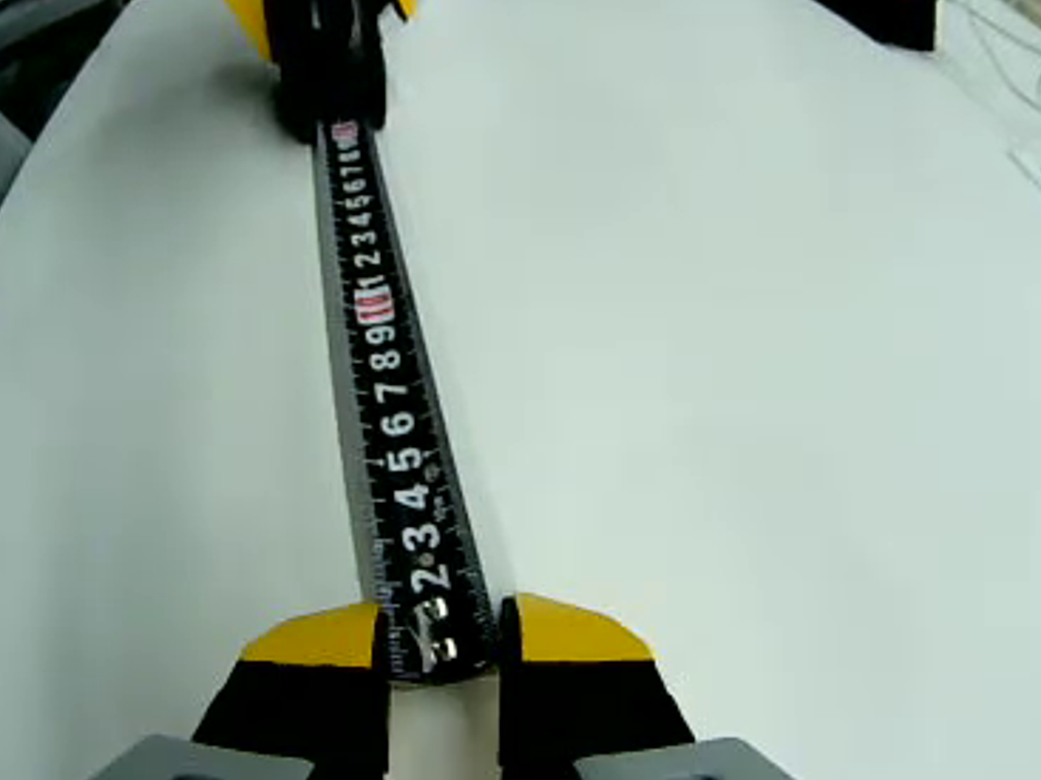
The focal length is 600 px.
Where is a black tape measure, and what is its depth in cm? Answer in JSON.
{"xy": [404, 492], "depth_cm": 13.7}
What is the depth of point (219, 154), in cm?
25.7
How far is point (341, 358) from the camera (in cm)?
16.9
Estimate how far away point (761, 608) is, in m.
0.118
